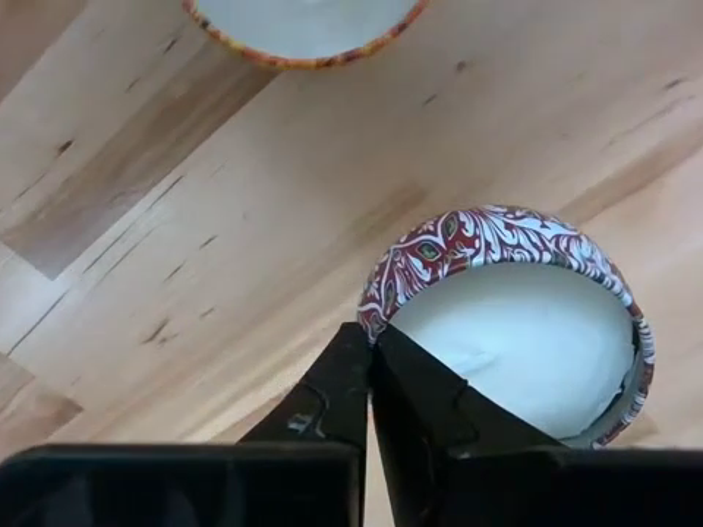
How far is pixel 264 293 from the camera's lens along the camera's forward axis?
167 mm

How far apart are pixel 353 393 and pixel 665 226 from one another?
15.3cm

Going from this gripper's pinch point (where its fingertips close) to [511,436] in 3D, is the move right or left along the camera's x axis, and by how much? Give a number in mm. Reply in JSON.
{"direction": "right", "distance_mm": 17}

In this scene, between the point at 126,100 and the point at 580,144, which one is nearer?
the point at 126,100

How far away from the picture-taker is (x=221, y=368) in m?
0.181

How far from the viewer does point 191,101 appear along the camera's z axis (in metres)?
0.133

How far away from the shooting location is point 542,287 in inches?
4.40

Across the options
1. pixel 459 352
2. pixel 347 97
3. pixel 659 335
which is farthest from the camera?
pixel 659 335

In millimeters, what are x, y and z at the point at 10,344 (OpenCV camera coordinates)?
(-125, 30, 164)

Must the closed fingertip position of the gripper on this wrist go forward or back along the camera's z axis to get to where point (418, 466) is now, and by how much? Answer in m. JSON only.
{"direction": "back", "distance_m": 0.044}

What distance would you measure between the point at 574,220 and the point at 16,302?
0.195 metres

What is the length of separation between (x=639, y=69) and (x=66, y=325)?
20.4cm

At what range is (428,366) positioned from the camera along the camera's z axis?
0.081m

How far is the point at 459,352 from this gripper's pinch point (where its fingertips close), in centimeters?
2.5

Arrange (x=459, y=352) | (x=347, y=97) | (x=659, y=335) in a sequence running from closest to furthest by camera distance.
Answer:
(x=459, y=352)
(x=347, y=97)
(x=659, y=335)

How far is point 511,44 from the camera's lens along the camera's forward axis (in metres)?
0.136

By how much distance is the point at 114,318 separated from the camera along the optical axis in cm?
16.4

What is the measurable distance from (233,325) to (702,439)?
0.748ft

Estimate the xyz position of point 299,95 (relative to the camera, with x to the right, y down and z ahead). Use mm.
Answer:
(-15, -48, 136)

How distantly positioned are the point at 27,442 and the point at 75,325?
0.070 m

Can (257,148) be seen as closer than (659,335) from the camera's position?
Yes

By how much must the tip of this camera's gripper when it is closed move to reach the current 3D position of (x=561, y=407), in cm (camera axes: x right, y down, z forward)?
(4.9, 1.6, 1.0)

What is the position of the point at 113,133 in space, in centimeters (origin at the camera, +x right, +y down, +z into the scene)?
(-7.0, -3.8, 13.4)

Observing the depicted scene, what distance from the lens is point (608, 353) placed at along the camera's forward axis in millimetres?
117

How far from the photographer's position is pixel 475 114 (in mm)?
145

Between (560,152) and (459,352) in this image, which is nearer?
(459,352)
